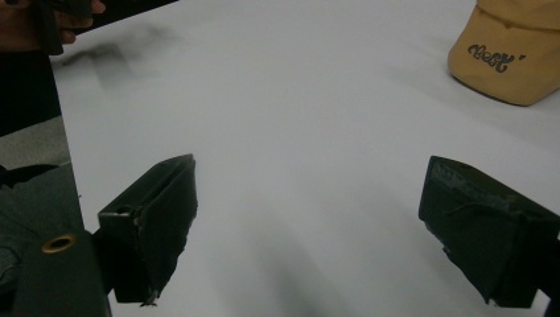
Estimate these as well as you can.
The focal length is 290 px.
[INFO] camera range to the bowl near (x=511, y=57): 19.9 cm
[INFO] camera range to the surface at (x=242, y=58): 34.1 cm
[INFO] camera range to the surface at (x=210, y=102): 28.8 cm
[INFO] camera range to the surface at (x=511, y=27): 19.3 cm
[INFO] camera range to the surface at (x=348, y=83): 27.3 cm
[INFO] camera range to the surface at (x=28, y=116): 128.8 cm
